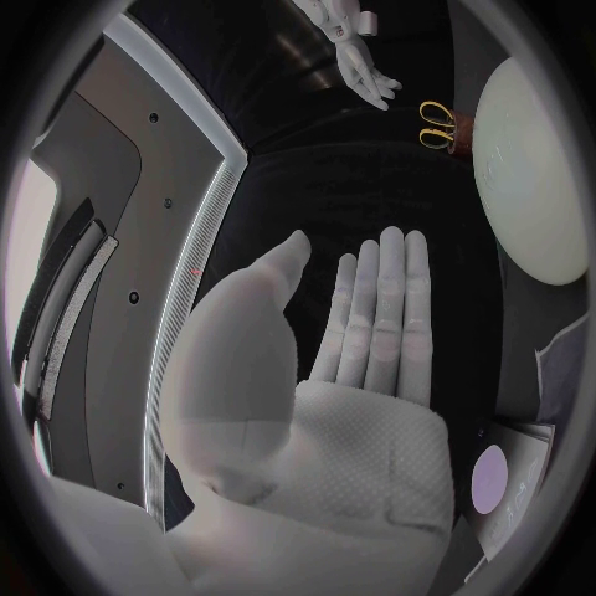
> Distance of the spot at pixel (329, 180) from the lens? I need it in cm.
87.6 cm
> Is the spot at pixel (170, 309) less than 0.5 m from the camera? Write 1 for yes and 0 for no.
0
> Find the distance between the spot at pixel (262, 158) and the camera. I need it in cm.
134.3 cm
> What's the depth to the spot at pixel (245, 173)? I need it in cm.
142.7 cm
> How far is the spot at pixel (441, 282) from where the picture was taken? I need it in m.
0.491 m
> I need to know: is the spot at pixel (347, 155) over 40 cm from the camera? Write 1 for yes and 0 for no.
1
